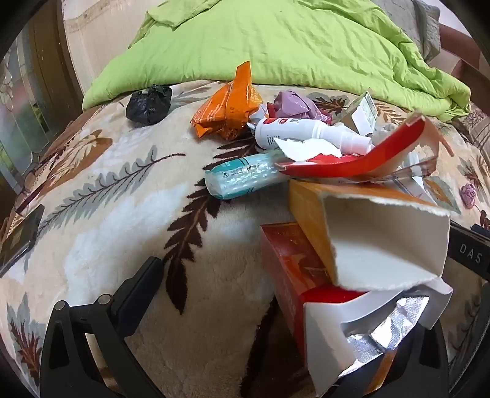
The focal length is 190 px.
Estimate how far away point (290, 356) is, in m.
0.07
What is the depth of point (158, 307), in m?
0.09
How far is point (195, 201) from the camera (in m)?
0.14
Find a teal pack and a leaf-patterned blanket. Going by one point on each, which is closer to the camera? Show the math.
Teal pack: at (245, 176), depth ~ 10.5 cm
Leaf-patterned blanket: at (101, 214), depth ~ 13.7 cm
Compare the depths: 10.5 < 13.7
Closer to the camera: teal pack
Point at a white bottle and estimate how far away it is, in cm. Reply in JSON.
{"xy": [306, 133], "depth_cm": 13.6}
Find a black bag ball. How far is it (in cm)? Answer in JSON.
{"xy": [149, 104], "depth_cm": 21.8}
